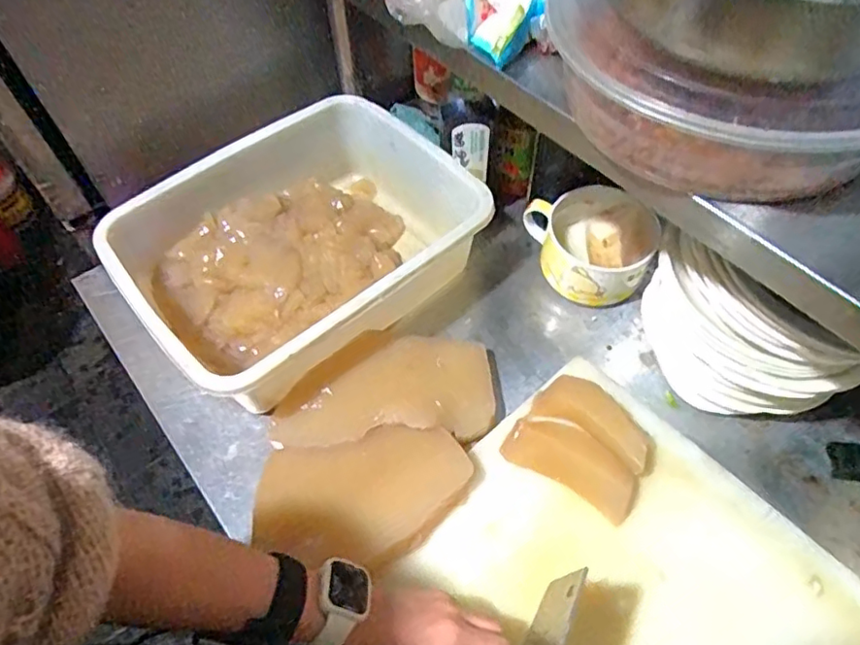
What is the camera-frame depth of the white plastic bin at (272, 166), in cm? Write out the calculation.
Edges: (154, 341), (437, 148)
Real size across the line of sight: about 41.9 cm
Size in the image = sqrt((437 - 154)^2 + (341 - 148)^2) = 343 px
Focal length: about 610 px
Distance = focal length * real size / size in the image = 610 * 41.9 / 343 = 74.5 cm
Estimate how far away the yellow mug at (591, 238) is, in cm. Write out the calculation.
Edges: (525, 229), (661, 229)
Real size across the line of sight: about 16.8 cm
Size in the image = 661 - 525 = 136 px
Distance = focal length * real size / size in the image = 610 * 16.8 / 136 = 75.4 cm
